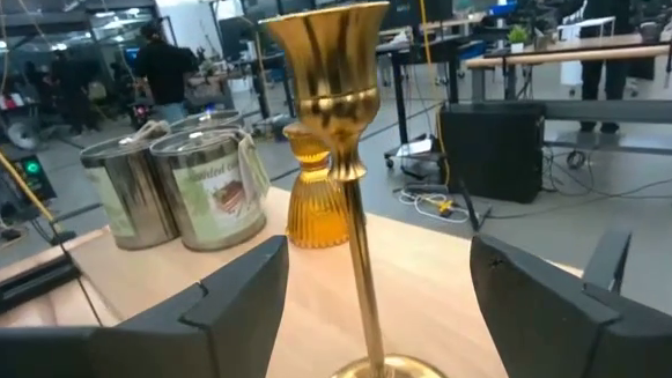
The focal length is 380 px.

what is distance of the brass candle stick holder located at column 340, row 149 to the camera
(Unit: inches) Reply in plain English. In camera coordinates, the brass candle stick holder located at column 340, row 149 has a depth of 4.2 in.
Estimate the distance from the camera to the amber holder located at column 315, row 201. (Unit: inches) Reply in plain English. Along the camera's viewing axis, the amber holder located at column 315, row 201 is 11.9 in out.
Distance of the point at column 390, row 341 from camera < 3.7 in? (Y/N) N
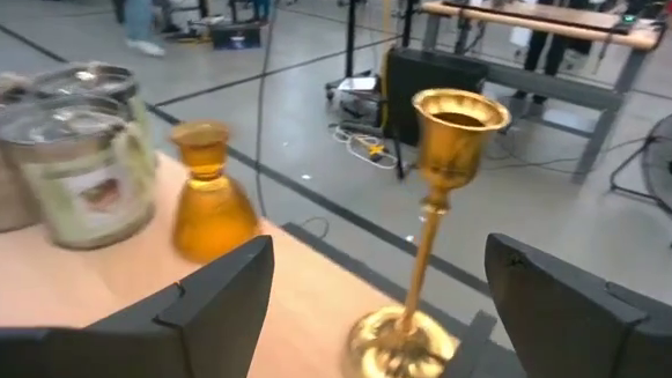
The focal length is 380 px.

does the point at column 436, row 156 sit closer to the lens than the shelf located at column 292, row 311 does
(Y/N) Y
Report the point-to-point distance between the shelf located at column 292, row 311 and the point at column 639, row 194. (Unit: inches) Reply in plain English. The shelf located at column 292, row 311 and the point at column 639, row 194 are 103.2 in apart.
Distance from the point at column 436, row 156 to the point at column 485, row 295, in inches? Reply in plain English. Measured in 3D, the distance from the point at column 485, row 295 to the point at column 436, row 156 is 61.0 in.
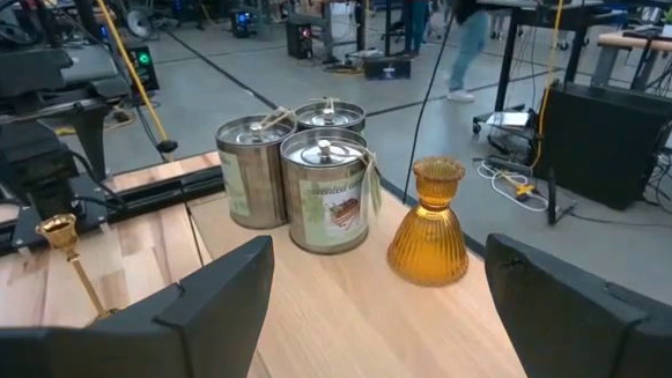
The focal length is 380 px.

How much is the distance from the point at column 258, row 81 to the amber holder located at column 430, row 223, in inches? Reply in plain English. The straight-line distance between the point at column 258, row 81 and the amber holder located at column 430, row 223 is 181.8 in.
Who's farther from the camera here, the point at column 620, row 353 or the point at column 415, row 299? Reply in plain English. Depth comparison of the point at column 620, row 353 and the point at column 415, row 299: the farther is the point at column 415, row 299.
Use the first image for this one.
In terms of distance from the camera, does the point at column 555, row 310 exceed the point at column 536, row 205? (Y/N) N
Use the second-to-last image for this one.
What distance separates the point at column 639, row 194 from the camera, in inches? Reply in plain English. Along the camera's viewing axis, the point at column 639, row 194 is 84.1 in out.
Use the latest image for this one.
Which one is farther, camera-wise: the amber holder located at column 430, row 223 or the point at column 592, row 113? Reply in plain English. Of the amber holder located at column 430, row 223 and the point at column 592, row 113, the more distant from the viewpoint is the point at column 592, row 113.
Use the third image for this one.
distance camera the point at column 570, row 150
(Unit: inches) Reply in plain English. The point at column 570, row 150 is at a depth of 83.0 in.
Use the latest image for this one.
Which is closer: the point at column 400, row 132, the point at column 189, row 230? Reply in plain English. Weighing the point at column 400, row 132 against the point at column 189, row 230 for camera distance, the nearer is the point at column 189, row 230.
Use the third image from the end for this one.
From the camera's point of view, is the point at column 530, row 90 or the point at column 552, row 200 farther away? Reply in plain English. Comparing how far the point at column 552, row 200 and the point at column 530, row 90 are from the camera, the farther is the point at column 530, row 90.
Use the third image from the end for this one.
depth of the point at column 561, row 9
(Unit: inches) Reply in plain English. The estimated depth of the point at column 561, row 9 from the camera is 98.7 in.
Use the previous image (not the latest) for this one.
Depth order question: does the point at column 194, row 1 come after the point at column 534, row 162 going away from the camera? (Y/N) Y
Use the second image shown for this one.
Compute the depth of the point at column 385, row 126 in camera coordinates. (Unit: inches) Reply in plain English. The photo places the point at column 385, row 126 at a depth of 99.0 in.
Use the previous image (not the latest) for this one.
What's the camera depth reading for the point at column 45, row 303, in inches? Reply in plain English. Relative to the camera, the point at column 45, row 303 sits at a depth of 9.6 in.
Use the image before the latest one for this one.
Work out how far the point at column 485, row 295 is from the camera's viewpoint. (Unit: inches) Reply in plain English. The range from the camera to the point at column 485, row 295 is 59.4 in.
